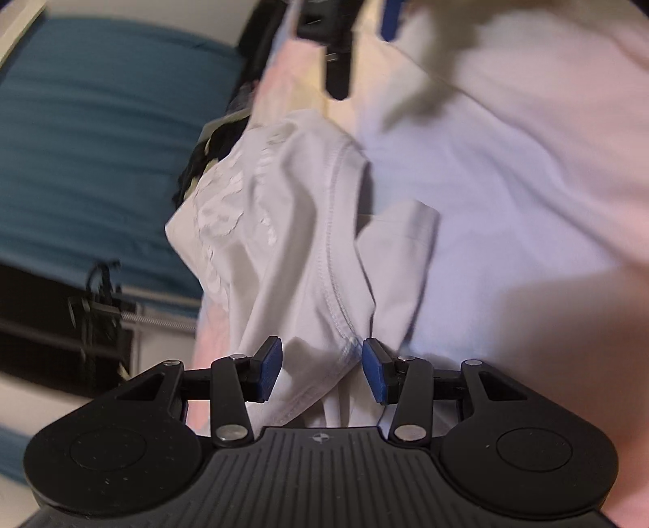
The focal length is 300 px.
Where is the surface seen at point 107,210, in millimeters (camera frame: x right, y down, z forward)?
(-1111, -323, 1273)

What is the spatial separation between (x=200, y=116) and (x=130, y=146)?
1.448ft

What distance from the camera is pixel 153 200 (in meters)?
1.407

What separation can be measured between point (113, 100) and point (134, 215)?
2.360 feet

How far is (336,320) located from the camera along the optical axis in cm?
16.1

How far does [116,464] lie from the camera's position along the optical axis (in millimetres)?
45

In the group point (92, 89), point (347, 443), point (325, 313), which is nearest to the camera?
point (347, 443)

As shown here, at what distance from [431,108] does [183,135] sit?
1.692 meters

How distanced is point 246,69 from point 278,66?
143.0 centimetres

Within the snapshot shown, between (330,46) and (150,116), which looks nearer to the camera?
(330,46)

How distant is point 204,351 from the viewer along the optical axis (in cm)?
45.4

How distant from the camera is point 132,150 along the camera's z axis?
4.331 ft

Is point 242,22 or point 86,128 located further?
point 242,22

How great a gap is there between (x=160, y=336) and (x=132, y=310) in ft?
1.030

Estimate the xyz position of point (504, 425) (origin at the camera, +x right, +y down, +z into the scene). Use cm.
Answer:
(4.7, 3.9, 6.0)

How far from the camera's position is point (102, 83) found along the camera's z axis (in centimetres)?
117.0

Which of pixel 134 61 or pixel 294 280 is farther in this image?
pixel 134 61

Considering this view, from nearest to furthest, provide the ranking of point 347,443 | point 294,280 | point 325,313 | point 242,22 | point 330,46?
point 347,443 → point 330,46 → point 325,313 → point 294,280 → point 242,22

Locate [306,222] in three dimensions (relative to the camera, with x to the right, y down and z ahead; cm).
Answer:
(-0.9, -3.1, 18.9)

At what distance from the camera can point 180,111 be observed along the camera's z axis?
56.39 inches

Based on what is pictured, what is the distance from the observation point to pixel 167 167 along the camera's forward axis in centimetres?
143.4

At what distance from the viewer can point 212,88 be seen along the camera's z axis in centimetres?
154.0

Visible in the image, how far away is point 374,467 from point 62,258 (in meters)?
1.698
